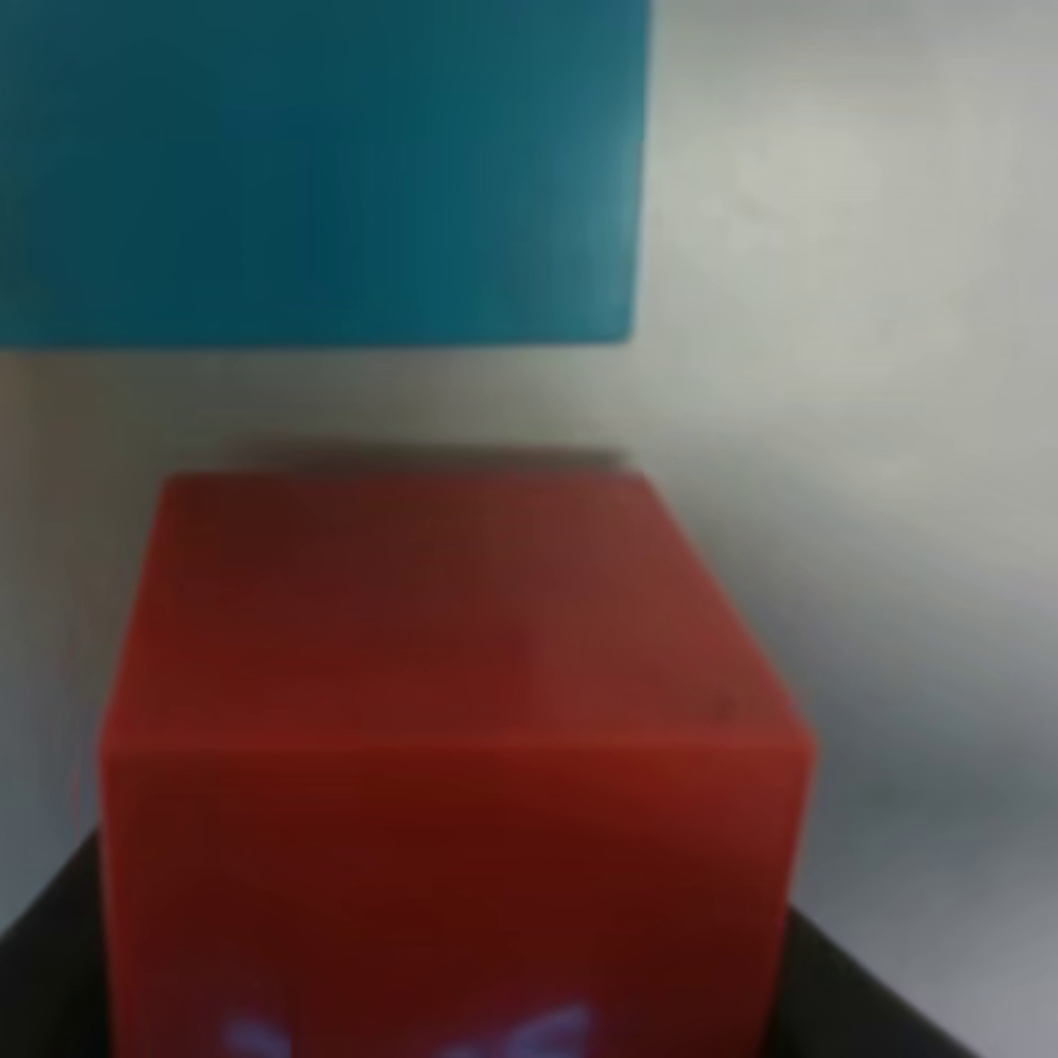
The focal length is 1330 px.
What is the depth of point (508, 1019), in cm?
8.5
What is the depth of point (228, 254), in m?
0.07
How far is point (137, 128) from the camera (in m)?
0.07
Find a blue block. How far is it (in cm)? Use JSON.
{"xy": [274, 168], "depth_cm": 7.3}
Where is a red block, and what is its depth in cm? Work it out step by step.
Pixel: (448, 752)
Edge pixels: (102, 763), (810, 763)
Span in pixels = 810 - 102 = 708 px
Actual span ≈ 4.1 cm
Depth = focal length × actual span / span in pixels = 1330 × 4.1 / 708 = 7.7 cm
